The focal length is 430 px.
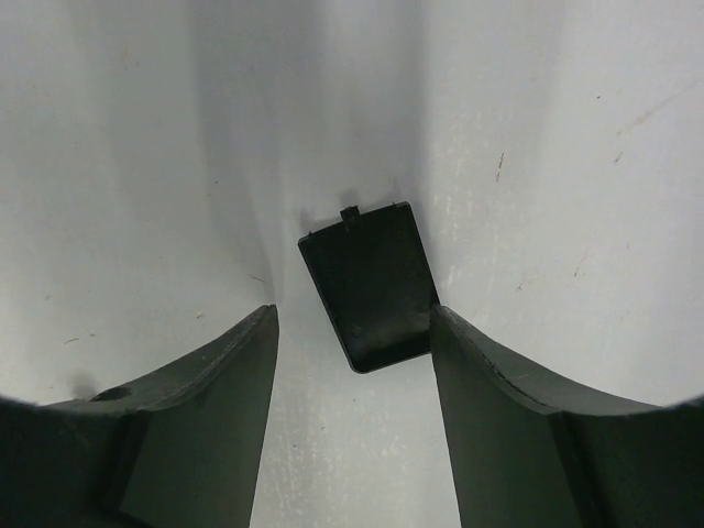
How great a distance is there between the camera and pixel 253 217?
0.469 feet

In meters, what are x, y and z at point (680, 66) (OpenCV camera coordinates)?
(0.100, -0.062, 0.131)

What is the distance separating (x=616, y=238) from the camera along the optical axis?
0.499ft

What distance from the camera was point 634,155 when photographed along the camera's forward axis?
14.1cm

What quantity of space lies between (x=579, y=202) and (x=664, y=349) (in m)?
0.077

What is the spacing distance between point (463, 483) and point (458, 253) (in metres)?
0.075

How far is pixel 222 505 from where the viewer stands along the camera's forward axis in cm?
8.9

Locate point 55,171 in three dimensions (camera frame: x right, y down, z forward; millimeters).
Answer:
(-95, -30, 134)

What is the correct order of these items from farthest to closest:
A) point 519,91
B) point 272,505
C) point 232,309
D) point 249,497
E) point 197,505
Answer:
point 272,505 → point 232,309 → point 519,91 → point 249,497 → point 197,505

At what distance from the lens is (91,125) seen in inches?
5.11

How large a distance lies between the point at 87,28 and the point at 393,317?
5.11 inches

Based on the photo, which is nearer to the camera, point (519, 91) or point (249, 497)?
point (249, 497)

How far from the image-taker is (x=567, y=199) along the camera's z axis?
0.146m

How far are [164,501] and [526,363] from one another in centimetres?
7.4

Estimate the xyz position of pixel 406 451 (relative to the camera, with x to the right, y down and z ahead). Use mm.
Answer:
(21, 79, 185)

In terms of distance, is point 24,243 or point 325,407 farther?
point 325,407

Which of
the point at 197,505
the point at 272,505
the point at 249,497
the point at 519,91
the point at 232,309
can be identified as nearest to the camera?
the point at 197,505

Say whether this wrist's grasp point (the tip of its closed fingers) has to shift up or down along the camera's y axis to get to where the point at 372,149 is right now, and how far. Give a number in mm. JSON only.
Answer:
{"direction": "up", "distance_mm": 54}

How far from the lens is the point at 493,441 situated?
8.2 cm

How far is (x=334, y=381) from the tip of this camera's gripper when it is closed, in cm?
3.5

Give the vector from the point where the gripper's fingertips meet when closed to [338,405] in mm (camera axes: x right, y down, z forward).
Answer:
(-6, 39, 24)

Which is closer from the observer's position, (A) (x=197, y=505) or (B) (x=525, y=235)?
(A) (x=197, y=505)

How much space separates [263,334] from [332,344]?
4.3cm

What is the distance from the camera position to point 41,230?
0.463 feet

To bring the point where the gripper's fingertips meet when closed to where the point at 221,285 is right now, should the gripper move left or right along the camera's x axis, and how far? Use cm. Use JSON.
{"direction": "left", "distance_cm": 4.6}

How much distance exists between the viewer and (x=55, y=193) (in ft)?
0.449
